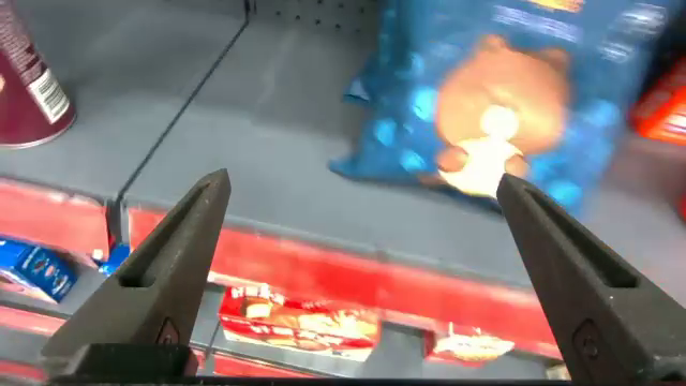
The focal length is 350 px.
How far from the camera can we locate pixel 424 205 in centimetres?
28.7

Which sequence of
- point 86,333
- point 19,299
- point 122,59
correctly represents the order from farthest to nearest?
point 19,299 > point 122,59 > point 86,333

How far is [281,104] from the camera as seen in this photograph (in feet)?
1.123

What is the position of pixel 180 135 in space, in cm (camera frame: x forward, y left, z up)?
(29.8, 13.7, 4.8)

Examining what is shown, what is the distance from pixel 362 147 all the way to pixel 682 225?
0.302m

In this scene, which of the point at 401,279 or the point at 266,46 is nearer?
the point at 401,279

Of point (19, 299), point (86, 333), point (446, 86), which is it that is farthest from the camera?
point (19, 299)

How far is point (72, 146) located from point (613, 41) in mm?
389

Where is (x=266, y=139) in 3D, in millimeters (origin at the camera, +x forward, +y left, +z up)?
(310, 67, 46)

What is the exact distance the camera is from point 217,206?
0.109m

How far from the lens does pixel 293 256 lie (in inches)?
10.15

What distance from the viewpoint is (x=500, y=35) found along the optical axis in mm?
215

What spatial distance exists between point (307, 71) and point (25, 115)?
24.5cm

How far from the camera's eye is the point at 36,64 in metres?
0.249

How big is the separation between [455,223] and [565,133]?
0.099 m

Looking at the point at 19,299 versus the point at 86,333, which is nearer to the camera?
the point at 86,333

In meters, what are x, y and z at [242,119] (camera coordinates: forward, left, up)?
(0.321, 0.091, 0.067)

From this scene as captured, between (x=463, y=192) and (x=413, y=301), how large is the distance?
0.296 feet

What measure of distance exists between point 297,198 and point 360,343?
1.142 ft

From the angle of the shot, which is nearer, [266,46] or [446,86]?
[446,86]

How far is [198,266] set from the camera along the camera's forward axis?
0.310 feet

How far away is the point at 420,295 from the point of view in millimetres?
259

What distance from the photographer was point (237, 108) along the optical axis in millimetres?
330
